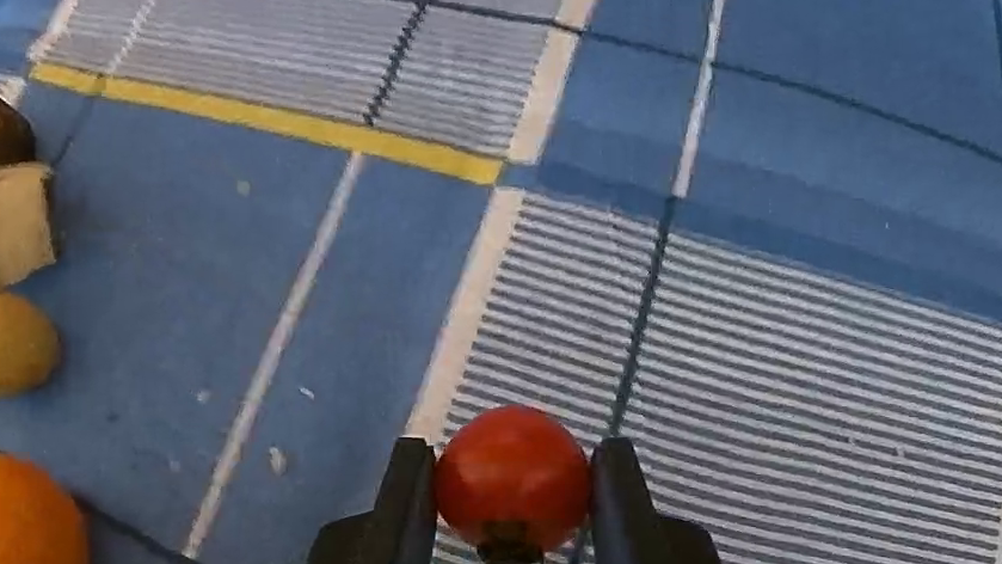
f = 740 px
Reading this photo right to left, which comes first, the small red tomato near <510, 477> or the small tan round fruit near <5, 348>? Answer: the small red tomato
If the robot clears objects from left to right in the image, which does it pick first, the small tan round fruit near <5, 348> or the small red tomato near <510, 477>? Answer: the small tan round fruit
